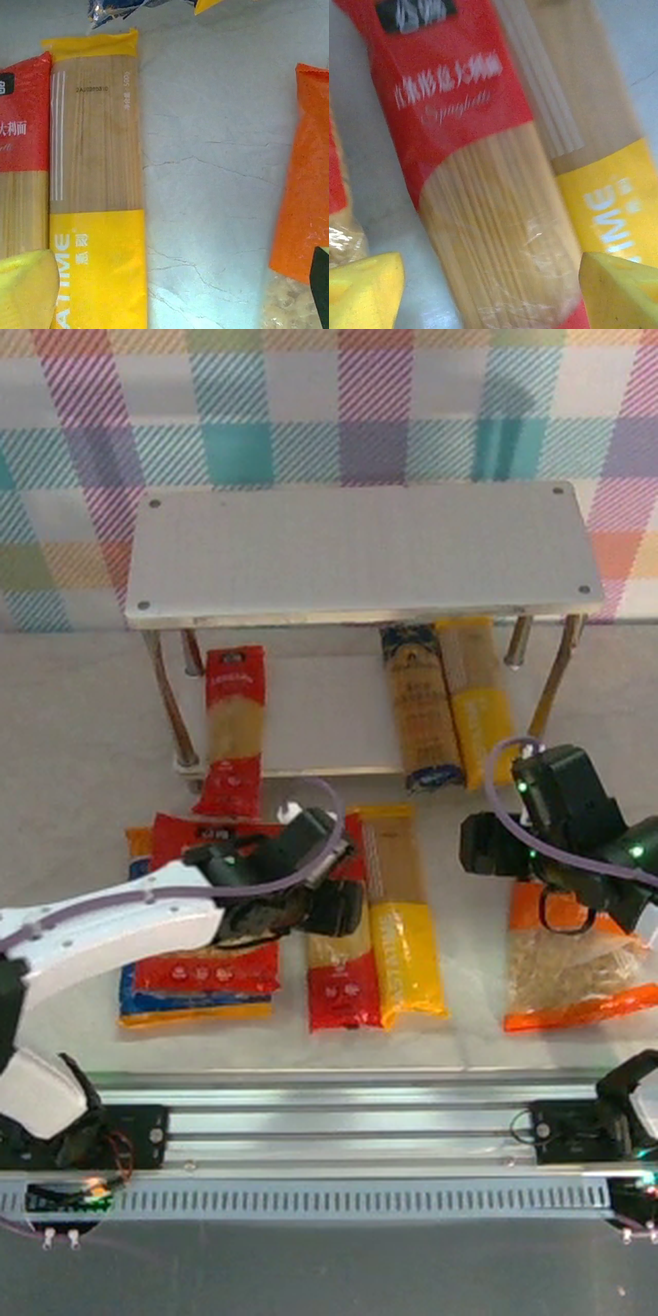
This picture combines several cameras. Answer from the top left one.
[request] Am I, at my fingertips, closer than 14 centimeters to the yellow pack at (96, 189)? Yes or no?
[reply] no
